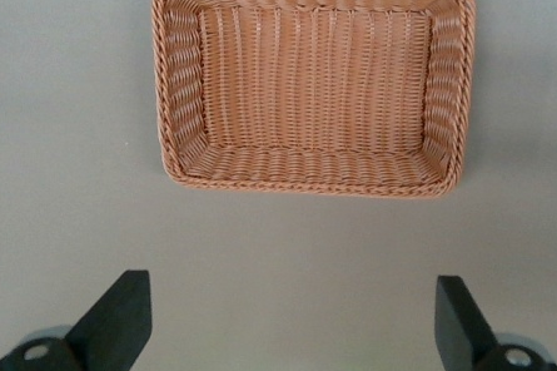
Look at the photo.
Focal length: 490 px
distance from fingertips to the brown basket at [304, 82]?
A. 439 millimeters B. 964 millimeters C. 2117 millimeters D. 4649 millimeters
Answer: A. 439 millimeters
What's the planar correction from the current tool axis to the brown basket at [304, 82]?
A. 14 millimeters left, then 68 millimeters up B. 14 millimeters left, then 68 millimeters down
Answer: A. 14 millimeters left, then 68 millimeters up
